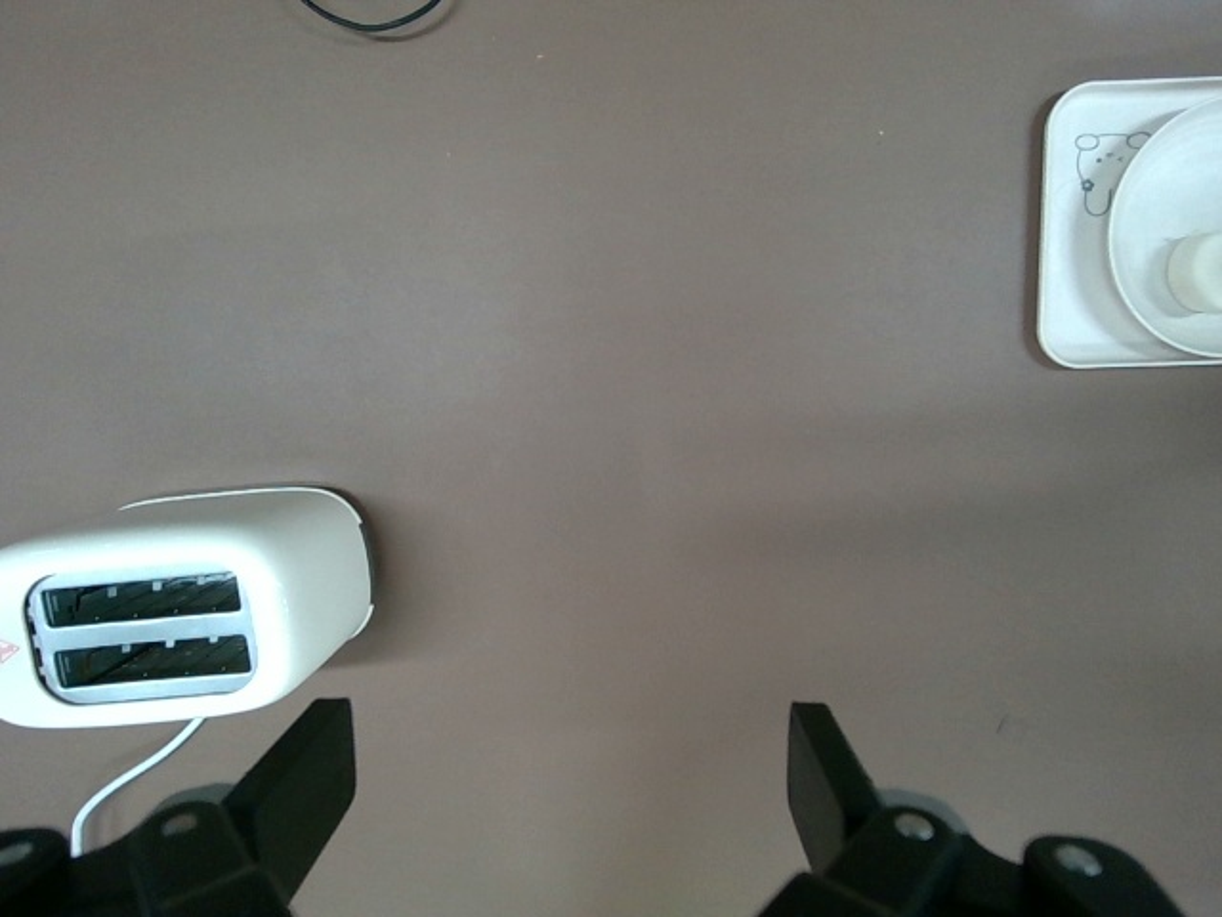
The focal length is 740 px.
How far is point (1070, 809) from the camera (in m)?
0.653
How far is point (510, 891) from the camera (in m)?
0.663
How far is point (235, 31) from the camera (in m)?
0.571
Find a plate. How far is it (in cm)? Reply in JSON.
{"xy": [1169, 191], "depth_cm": 58.1}
